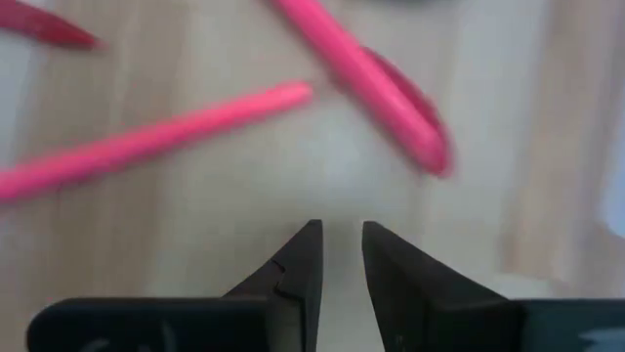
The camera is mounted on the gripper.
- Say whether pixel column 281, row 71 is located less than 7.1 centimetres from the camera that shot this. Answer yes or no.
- No
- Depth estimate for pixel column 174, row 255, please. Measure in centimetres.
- 10.2 centimetres
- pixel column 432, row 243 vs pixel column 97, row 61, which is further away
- Pixel column 432, row 243
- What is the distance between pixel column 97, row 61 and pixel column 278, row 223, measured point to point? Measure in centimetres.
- 7.5 centimetres
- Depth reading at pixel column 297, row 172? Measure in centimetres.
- 11.2 centimetres
